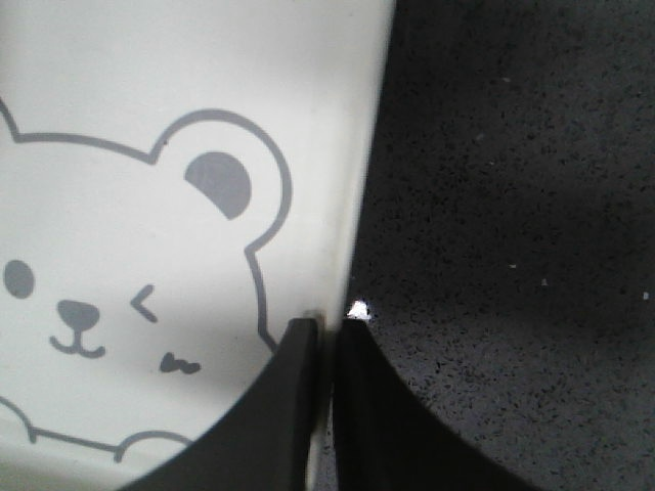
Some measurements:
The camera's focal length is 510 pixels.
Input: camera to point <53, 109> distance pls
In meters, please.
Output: 0.13 m
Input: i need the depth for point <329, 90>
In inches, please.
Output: 5 in
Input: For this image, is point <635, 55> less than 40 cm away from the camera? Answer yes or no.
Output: yes
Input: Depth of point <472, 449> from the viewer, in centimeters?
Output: 7 cm
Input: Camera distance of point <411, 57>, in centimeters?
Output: 20 cm
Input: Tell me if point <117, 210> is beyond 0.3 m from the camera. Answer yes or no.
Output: no
